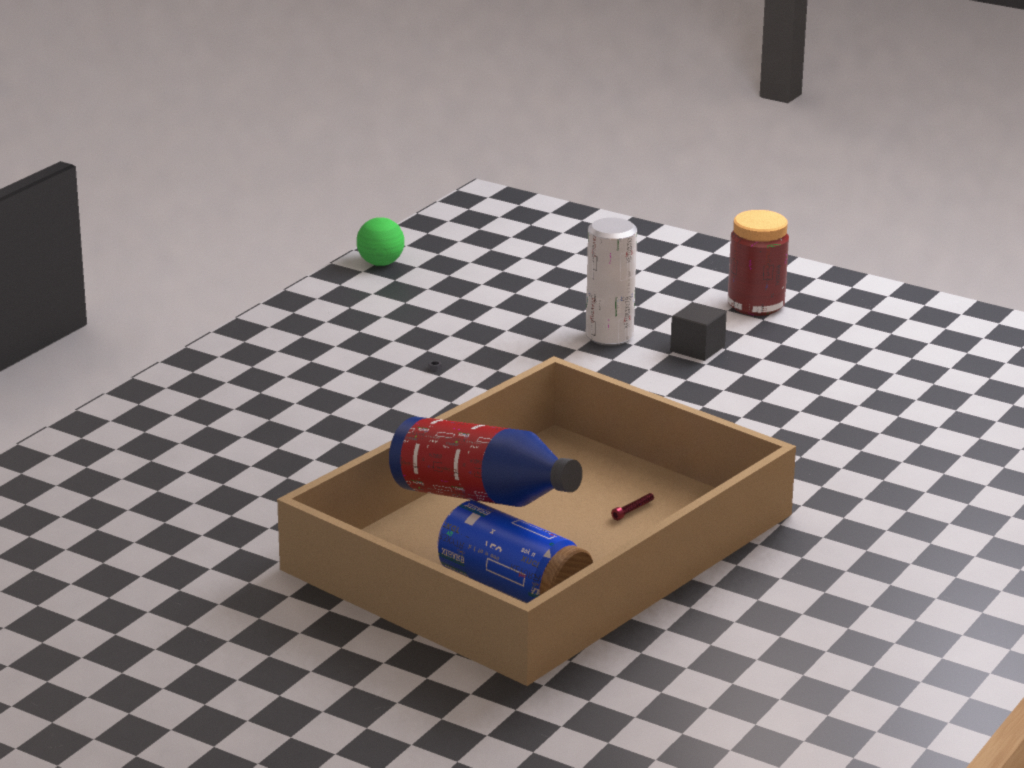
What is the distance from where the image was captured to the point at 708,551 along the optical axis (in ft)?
7.84

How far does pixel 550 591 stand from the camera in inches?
87.15

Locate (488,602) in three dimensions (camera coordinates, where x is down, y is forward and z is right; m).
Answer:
(0.188, 2.213, -0.020)

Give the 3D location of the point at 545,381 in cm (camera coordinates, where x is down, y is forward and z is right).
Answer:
(-0.3, 261.6, 3.4)

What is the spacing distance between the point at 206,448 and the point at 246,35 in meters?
3.19

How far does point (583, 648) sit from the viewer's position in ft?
7.45

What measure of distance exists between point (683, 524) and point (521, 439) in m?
0.17

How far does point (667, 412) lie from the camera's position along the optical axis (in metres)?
2.54

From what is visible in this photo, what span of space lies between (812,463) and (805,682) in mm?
405

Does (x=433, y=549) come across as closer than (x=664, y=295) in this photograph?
Yes

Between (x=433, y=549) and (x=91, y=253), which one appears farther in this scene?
(x=91, y=253)

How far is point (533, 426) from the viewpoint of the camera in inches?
103.29

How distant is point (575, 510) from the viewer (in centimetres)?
248.9

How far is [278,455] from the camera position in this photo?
102.04 inches

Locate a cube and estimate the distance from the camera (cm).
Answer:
(698, 331), 278.3 cm

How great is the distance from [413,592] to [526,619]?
13.2cm

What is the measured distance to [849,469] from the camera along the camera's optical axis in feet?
8.45

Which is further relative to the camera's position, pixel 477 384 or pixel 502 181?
pixel 502 181

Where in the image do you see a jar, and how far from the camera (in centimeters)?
(507,551), 230.4 centimeters
